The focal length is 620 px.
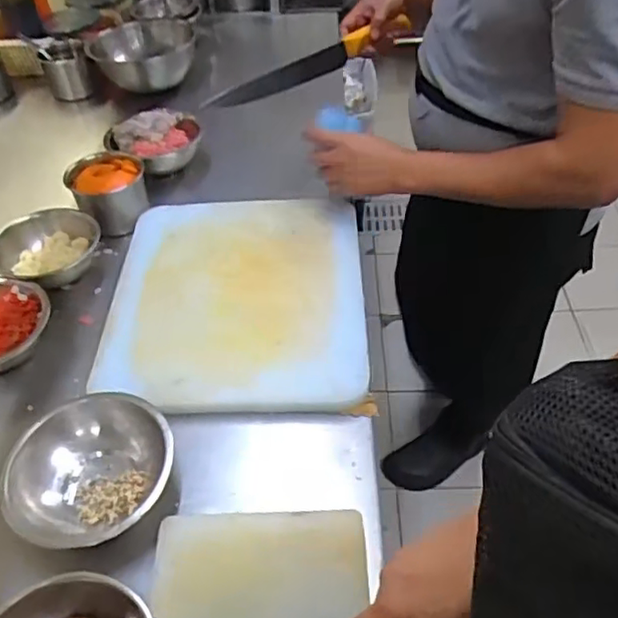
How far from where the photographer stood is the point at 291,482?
0.685m

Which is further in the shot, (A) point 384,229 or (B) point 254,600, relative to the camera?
(A) point 384,229

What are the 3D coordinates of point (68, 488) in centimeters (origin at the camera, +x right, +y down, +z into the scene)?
(-26.7, 19.9, 69.1)

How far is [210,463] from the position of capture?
2.331 feet

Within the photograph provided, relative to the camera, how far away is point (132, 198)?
38.42 inches

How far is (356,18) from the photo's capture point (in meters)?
1.025

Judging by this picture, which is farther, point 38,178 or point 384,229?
point 384,229

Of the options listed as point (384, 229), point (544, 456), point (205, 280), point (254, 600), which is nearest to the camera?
point (544, 456)

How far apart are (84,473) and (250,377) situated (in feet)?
0.706

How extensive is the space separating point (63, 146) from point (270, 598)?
97.3 cm

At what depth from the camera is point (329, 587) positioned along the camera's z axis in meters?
0.599

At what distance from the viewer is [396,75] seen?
2.370 meters

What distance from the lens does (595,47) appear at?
25.43 inches

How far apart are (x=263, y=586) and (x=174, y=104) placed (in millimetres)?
1074

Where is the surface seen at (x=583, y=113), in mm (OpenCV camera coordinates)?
(306, -219, 696)

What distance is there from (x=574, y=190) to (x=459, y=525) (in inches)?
17.91

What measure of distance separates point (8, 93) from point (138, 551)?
1.091 m

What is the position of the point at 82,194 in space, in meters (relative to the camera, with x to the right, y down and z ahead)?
(-0.344, -0.173, 0.947)

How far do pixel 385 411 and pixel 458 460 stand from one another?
0.291 m

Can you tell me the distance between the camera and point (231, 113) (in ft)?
3.433

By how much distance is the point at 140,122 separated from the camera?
1074 millimetres

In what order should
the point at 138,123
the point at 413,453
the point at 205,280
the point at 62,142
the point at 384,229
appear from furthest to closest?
1. the point at 384,229
2. the point at 413,453
3. the point at 62,142
4. the point at 138,123
5. the point at 205,280

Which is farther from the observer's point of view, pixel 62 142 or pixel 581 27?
pixel 62 142
